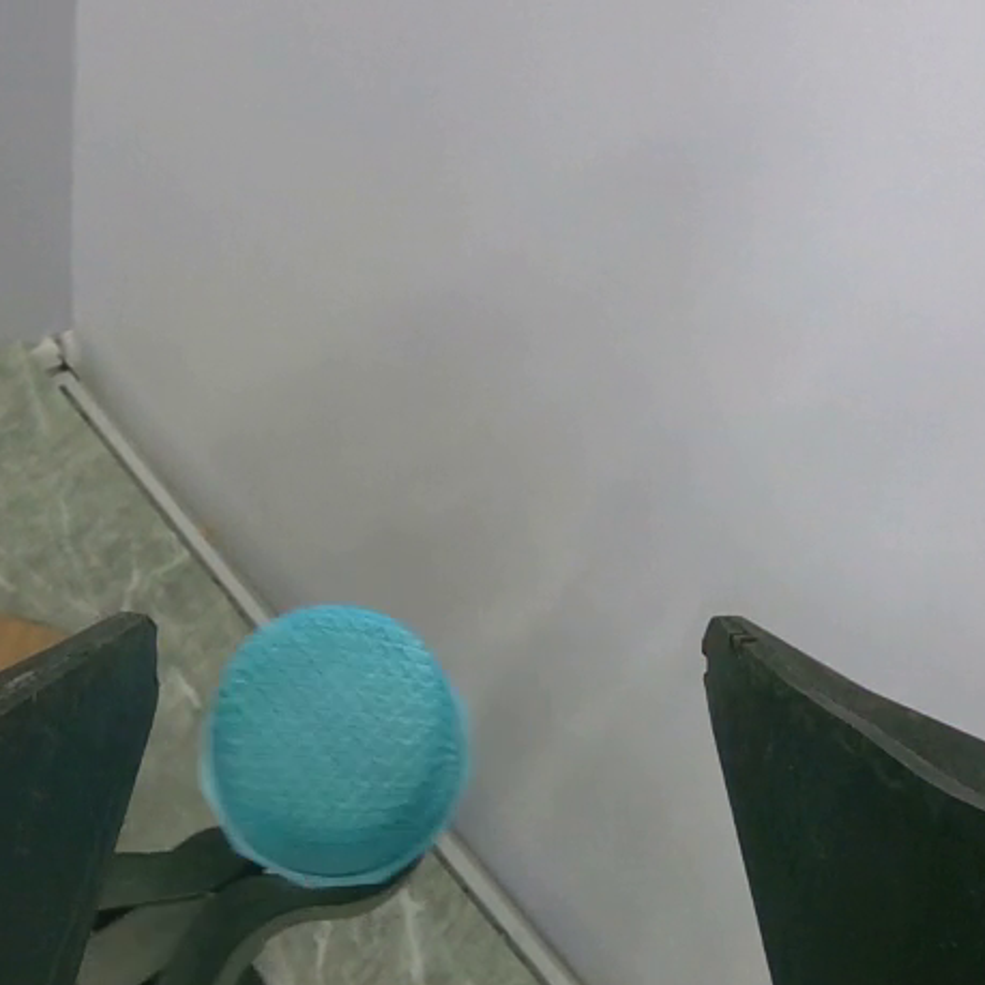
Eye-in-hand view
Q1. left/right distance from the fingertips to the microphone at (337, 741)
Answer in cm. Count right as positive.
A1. -1.3

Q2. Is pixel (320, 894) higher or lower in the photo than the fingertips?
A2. lower

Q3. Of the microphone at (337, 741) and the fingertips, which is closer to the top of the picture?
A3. the fingertips

